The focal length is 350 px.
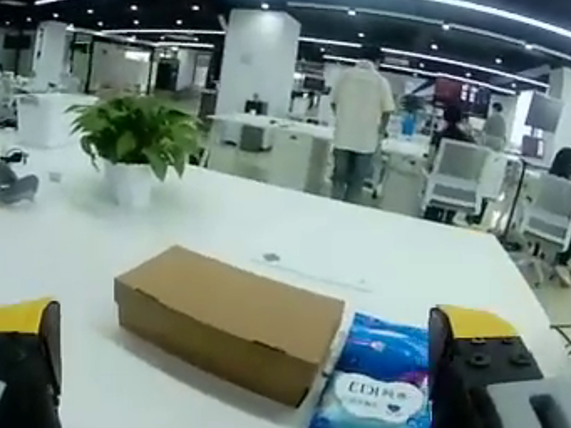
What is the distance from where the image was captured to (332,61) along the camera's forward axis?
223.72 inches

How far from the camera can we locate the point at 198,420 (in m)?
0.36

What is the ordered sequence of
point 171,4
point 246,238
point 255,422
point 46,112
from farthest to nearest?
point 171,4
point 46,112
point 246,238
point 255,422

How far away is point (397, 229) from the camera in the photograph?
1124 mm

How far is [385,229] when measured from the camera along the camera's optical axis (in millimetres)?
1100

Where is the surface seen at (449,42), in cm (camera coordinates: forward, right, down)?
(531.4, 307.6, -289.2)

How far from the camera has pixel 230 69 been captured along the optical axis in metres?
5.45

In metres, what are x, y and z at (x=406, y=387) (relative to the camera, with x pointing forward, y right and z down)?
(0.390, 0.156, 0.222)

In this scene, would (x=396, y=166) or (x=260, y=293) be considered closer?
(x=260, y=293)

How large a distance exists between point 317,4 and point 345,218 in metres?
4.91

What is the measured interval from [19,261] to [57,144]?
1.04 m

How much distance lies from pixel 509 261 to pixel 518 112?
230.06 inches

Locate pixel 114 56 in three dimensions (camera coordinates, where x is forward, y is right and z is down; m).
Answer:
(5.147, -2.949, -2.699)

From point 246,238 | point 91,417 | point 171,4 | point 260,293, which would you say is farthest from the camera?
point 171,4

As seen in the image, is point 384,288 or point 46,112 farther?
point 46,112

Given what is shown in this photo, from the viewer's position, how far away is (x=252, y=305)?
46.7cm

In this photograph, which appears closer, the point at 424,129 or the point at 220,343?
the point at 220,343

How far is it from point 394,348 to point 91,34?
257.22 inches

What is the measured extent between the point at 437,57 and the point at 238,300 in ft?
21.02

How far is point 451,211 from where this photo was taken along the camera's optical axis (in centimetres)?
291.3

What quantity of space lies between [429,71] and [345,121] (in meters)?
3.80

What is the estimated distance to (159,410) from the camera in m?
0.36

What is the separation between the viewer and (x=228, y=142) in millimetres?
5514
